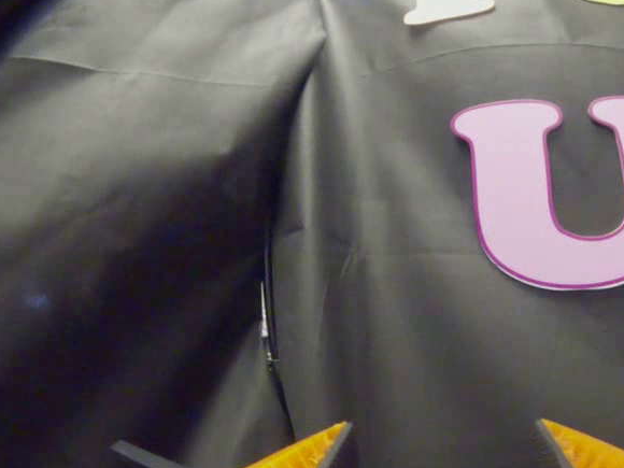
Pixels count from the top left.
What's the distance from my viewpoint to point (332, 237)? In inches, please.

It's roughly 15.2 in from the lens.

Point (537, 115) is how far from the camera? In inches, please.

11.5 in, roughly.

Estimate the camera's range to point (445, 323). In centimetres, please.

Looks like 30.1 cm.

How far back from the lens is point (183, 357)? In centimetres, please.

Depth: 36.1 cm.

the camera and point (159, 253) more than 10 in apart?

yes

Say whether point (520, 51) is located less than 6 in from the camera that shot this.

no

